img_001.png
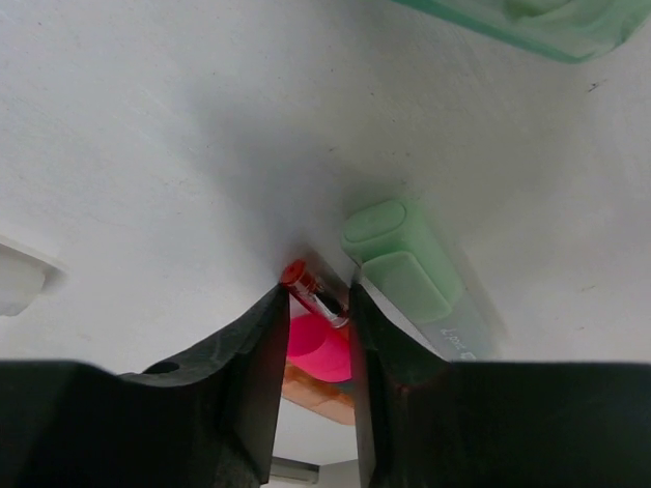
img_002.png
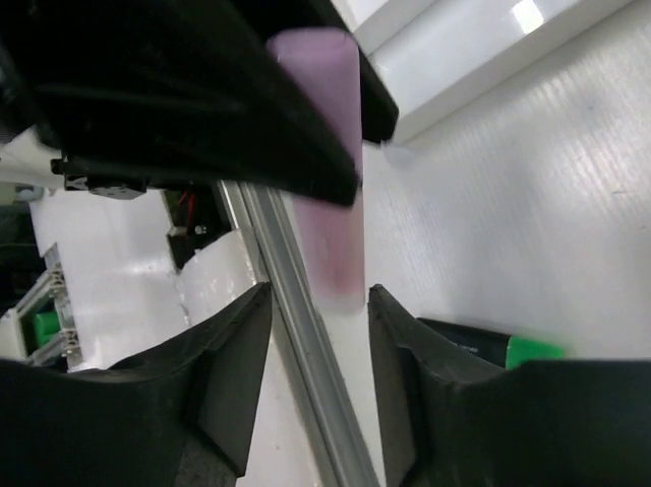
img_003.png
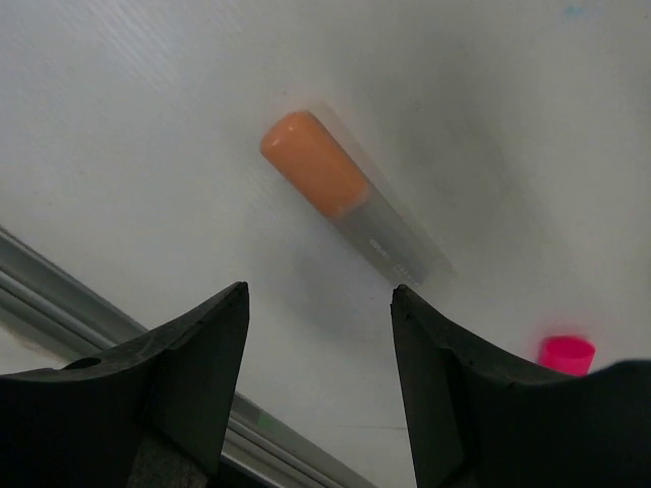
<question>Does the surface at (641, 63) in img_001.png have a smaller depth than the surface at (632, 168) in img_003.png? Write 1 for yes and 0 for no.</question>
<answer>1</answer>
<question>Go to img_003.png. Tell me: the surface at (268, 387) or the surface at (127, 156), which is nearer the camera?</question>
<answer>The surface at (127, 156)</answer>
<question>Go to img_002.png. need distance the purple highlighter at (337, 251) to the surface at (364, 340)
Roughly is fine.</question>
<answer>Approx. 25 cm</answer>
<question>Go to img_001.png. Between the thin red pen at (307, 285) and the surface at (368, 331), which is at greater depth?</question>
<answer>The thin red pen at (307, 285)</answer>
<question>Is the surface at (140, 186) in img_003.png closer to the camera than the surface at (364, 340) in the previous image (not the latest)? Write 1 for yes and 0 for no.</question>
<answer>1</answer>
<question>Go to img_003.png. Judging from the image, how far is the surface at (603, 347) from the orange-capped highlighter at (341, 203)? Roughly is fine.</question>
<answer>Approx. 18 cm</answer>
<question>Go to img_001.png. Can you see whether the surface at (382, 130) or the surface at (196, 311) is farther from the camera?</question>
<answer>The surface at (196, 311)</answer>
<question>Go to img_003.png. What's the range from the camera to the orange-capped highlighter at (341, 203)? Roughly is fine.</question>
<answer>Approx. 16 cm</answer>
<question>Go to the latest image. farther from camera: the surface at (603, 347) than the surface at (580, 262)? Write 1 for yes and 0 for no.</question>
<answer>1</answer>
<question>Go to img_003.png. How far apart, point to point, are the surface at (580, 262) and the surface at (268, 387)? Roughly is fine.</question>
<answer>Approx. 20 cm</answer>
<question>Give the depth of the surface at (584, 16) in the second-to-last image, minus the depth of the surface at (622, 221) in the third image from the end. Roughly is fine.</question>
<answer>11 cm</answer>
